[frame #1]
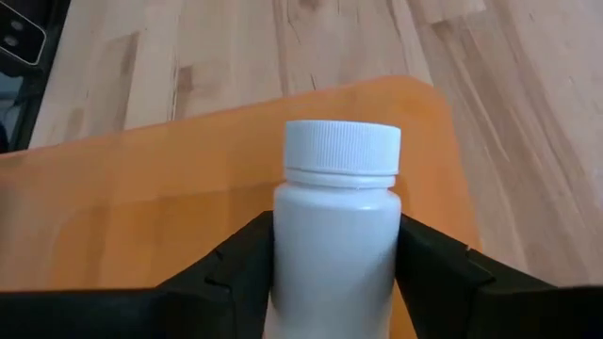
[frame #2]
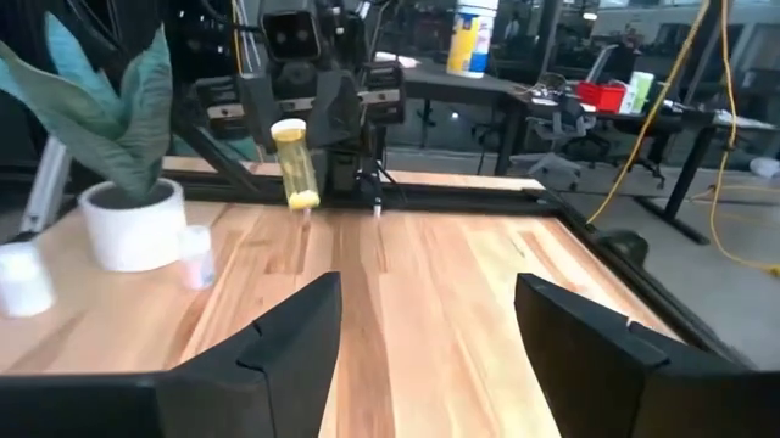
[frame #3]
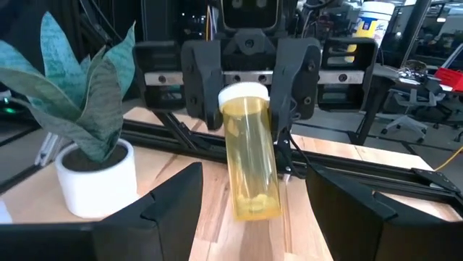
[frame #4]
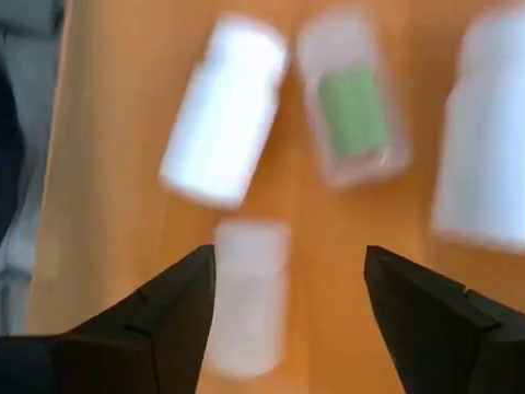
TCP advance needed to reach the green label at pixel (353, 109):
1.2 in
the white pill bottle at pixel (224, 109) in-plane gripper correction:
left: 1.0 in, then up: 1.5 in
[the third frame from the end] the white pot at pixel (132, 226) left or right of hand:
left
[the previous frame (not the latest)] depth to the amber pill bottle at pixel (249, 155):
4.4 in
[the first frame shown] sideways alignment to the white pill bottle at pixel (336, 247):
left: 0.1 in
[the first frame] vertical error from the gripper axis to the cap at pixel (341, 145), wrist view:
up: 1.3 in
